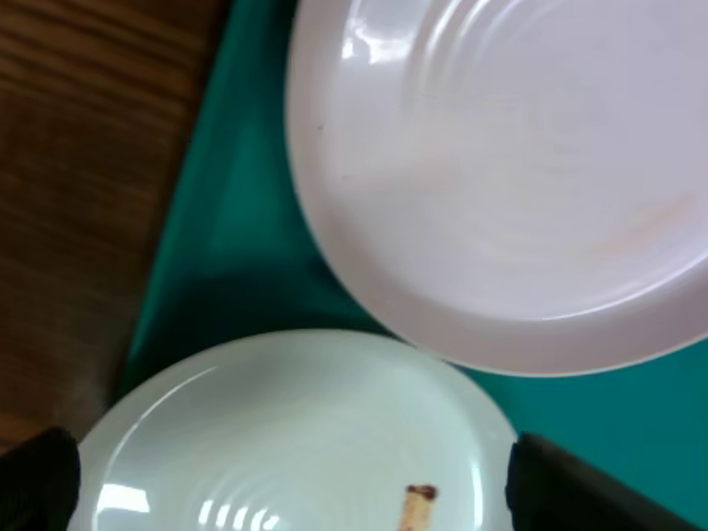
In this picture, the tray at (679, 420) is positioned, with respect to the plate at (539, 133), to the right.
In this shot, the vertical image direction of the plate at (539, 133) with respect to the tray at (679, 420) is up.
